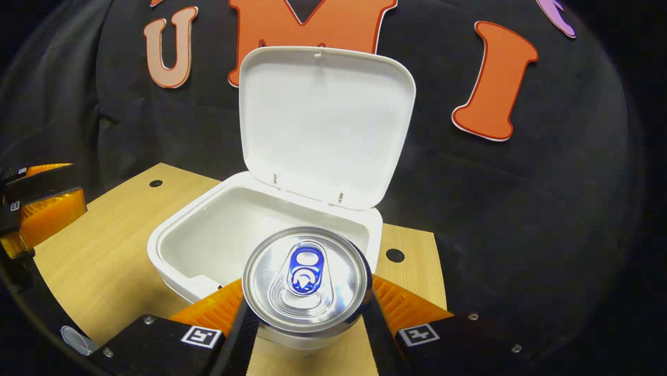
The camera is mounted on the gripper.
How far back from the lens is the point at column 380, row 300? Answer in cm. roughly 10.7 cm
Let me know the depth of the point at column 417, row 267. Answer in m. roughly 0.538 m
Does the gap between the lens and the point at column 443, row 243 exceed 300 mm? yes
